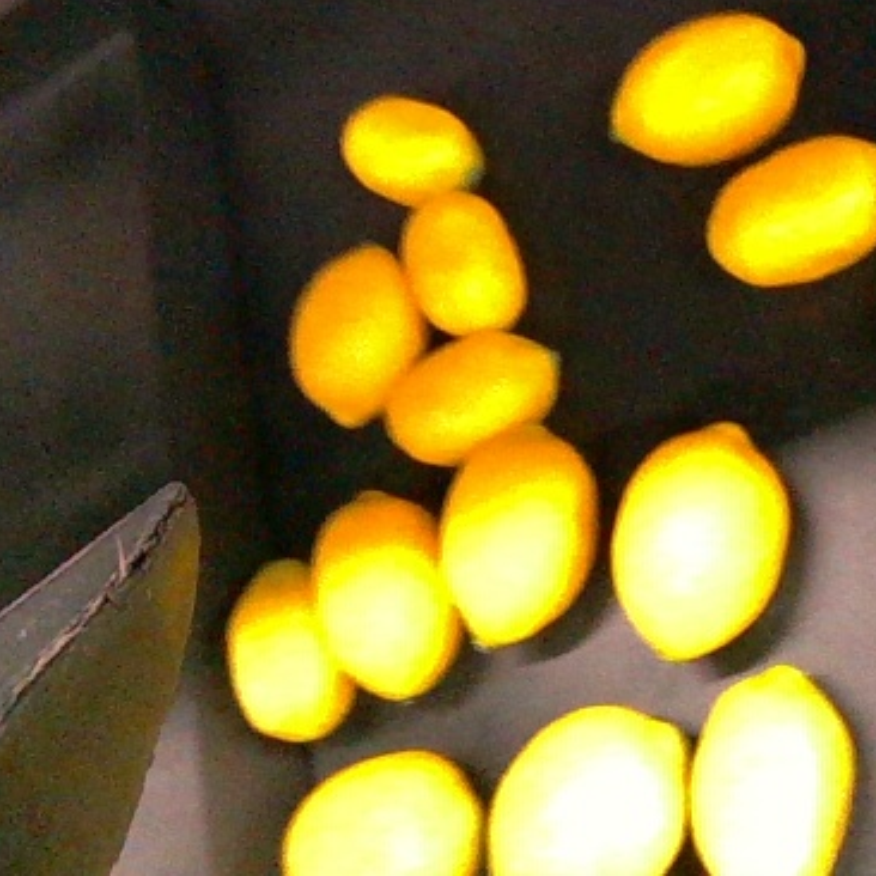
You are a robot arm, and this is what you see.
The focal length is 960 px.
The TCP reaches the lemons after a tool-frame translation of 6.2 cm to the right, 18.3 cm down and 19.1 cm forward.
